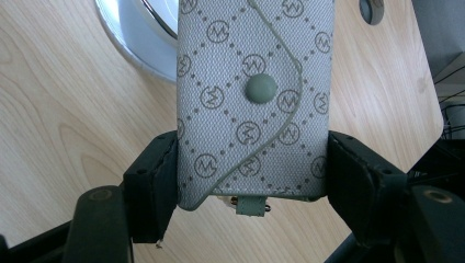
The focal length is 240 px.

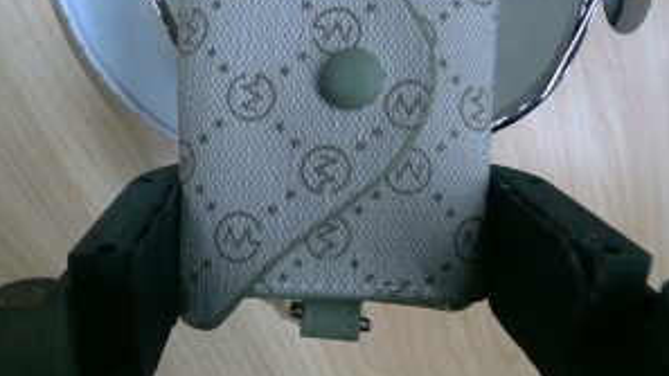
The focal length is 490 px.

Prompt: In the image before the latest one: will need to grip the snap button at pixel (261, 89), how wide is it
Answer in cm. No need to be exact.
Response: I'd put it at 1cm.

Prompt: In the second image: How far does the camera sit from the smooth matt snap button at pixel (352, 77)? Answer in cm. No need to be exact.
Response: Its depth is about 8cm.

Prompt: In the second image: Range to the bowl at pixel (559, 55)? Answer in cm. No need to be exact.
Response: Roughly 13cm from the viewpoint.

